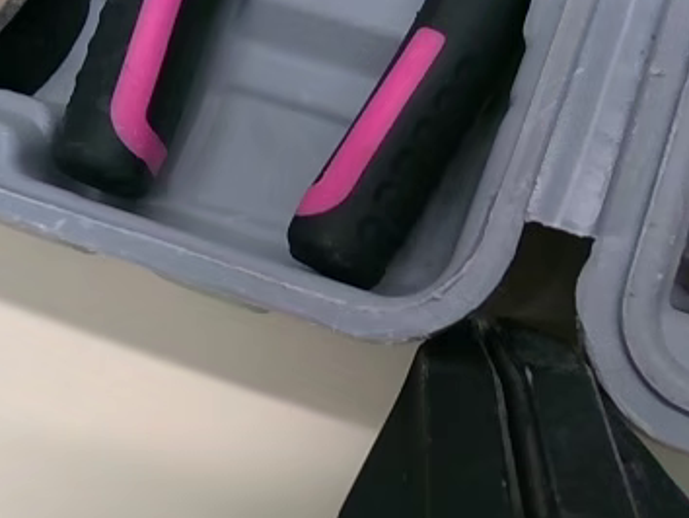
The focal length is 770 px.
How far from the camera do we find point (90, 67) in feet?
0.324

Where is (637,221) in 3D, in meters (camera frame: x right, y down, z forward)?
(0.032, -0.004, 0.080)

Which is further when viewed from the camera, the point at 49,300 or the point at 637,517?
the point at 49,300

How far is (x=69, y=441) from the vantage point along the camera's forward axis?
0.104 m

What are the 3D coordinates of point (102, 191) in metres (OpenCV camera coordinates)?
(-0.030, -0.008, 0.100)

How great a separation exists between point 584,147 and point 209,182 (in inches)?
1.97

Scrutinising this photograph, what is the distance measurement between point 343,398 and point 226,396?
0.015m

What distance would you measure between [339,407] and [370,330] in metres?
0.020

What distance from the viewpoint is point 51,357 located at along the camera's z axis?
10.6cm

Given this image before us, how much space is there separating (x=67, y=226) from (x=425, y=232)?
0.043 meters

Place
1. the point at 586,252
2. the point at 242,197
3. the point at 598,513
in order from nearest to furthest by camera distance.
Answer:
the point at 598,513 < the point at 586,252 < the point at 242,197

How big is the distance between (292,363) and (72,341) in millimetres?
30

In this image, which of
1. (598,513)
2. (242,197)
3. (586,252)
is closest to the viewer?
(598,513)

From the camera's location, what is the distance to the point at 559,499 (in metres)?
0.061

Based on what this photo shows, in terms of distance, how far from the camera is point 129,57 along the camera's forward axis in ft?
0.319

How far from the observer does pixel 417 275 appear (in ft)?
0.315

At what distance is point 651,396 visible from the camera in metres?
0.076

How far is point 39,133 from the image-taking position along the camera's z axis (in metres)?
0.100

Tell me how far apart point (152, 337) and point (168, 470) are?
0.017 metres

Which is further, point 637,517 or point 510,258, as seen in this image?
point 510,258

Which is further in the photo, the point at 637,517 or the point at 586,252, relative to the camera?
the point at 586,252

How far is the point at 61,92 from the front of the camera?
112 mm

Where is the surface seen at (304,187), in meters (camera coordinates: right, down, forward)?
(-0.005, -0.009, 0.104)
